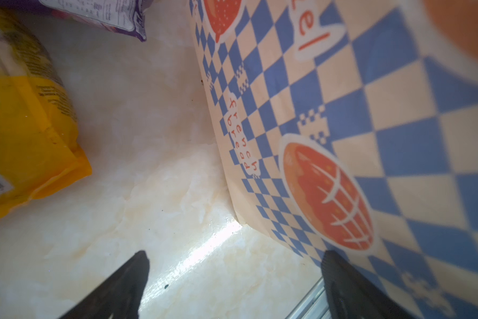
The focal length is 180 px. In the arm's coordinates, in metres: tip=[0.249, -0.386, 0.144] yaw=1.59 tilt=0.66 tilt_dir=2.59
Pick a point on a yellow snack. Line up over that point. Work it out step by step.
Yellow snack: pixel (35, 157)
Spot straight below the gripper: (188, 212)
Error right in the image ≈ -0.120 m
Error up in the image ≈ 0.054 m
Image right, in the arm's axes = (cos(yaw), sin(yaw)) = (cos(1.59), sin(1.59)) = (-0.019, 1.000)
Image up, in the arm's axes = (-sin(yaw), cos(yaw)) = (-1.000, -0.019)
Move = error right · image right + error up · image up = -0.120 · (-0.019, 1.000) + 0.054 · (-1.000, -0.019) = (-0.052, -0.121) m
Goal = tip + move = (0.249, -0.386) + (-0.052, -0.121) = (0.197, -0.507) m
Length of the move = √((-0.052)² + (-0.121)²) = 0.132 m
Lined up to begin with (within 0.02 m)? 0.132 ≥ 0.02, so no
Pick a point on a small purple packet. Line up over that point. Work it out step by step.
Small purple packet: pixel (113, 14)
Spot straight below the gripper: (188, 212)
Error right in the image ≈ -0.074 m
Error up in the image ≈ 0.168 m
Image right, in the arm's axes = (cos(yaw), sin(yaw)) = (cos(1.59), sin(1.59)) = (-0.019, 1.000)
Image up, in the arm's axes = (-sin(yaw), cos(yaw)) = (-1.000, -0.019)
Move = error right · image right + error up · image up = -0.074 · (-0.019, 1.000) + 0.168 · (-1.000, -0.019) = (-0.167, -0.077) m
Goal = tip + move = (0.249, -0.386) + (-0.167, -0.077) = (0.082, -0.463) m
Length of the move = √((-0.167)² + (-0.077)²) = 0.184 m
Lined up to begin with (within 0.02 m)? 0.184 ≥ 0.02, so no
